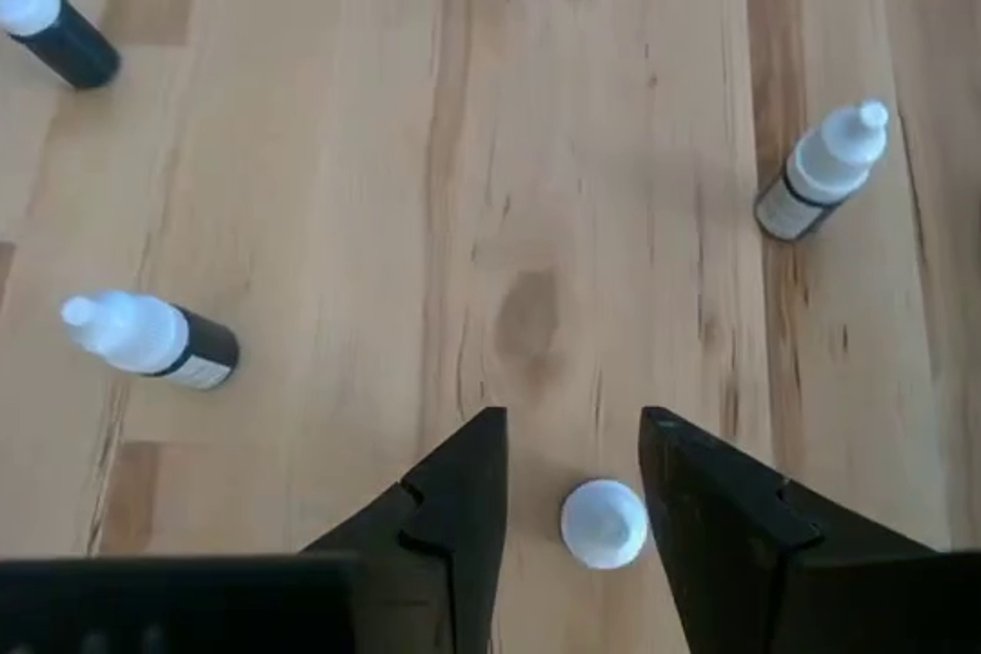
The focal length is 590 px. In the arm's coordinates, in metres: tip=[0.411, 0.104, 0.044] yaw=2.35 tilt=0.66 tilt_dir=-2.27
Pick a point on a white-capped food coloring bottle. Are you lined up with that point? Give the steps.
White-capped food coloring bottle: at (604, 520)
Going straight down, the gripper lands at: (579, 453)
Offset right in the picture ≈ 0.004 m
Offset up in the picture ≈ -0.017 m
Picture right, in the arm's axes = (cos(yaw), sin(yaw)) = (cos(2.35), sin(2.35)) = (-0.703, 0.711)
Picture up, in the arm's axes = (-sin(yaw), cos(yaw)) = (-0.711, -0.703)
Move = offset right * picture right + offset up * picture up = 0.004 * (-0.703, 0.711) + (-0.017) * (-0.711, -0.703) = (0.009, 0.015) m
New position = tip + move = (0.411, 0.104) + (0.009, 0.015) = (0.420, 0.119) m
Distance to move = sqrt(0.009^2 + 0.015^2) = 0.017 m
Lined up (within 0.02 m)? 0.017 < 0.02, so yes
